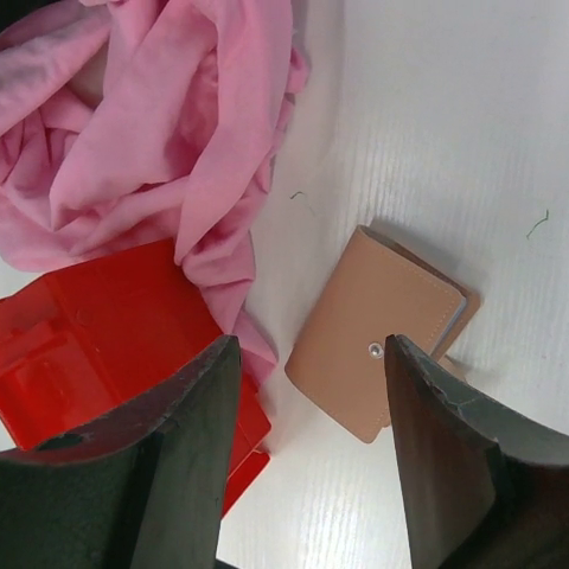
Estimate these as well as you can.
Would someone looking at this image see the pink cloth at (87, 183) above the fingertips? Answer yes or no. Yes.
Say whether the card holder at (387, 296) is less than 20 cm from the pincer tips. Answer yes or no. Yes.
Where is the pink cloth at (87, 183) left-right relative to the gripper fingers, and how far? That's 12.4 cm left.
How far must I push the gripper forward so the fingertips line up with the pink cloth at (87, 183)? The pink cloth at (87, 183) is 13.9 cm ahead.
